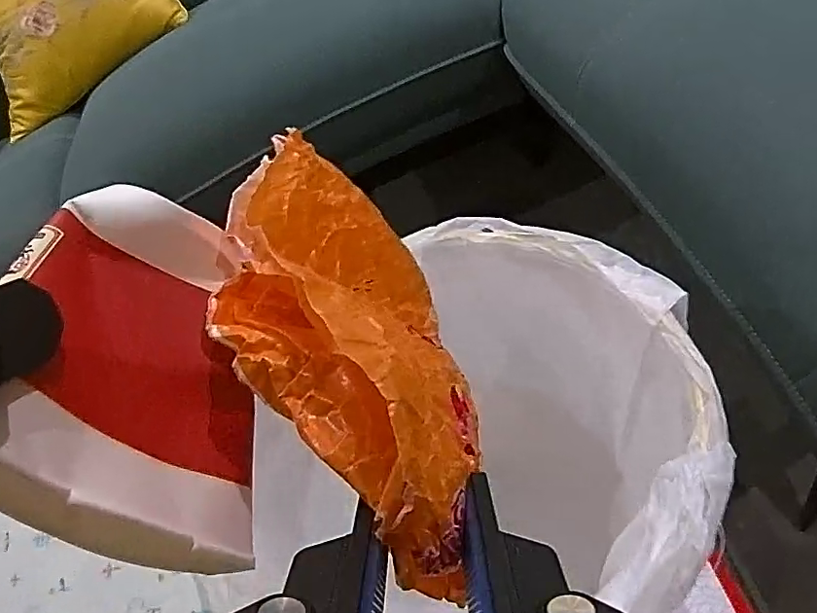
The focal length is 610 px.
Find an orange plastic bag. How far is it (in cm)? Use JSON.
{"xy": [326, 315], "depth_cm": 11.1}
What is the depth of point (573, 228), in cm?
94.7
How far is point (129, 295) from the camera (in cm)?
13.3
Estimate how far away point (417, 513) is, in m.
0.098
